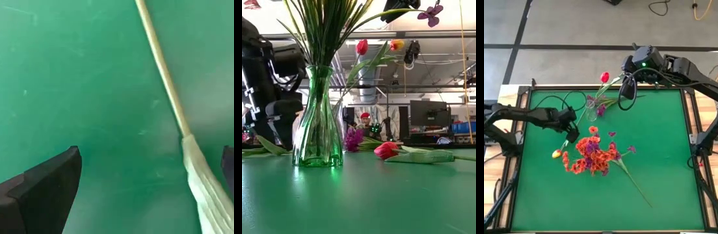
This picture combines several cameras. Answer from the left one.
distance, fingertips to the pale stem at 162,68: 4.7 cm
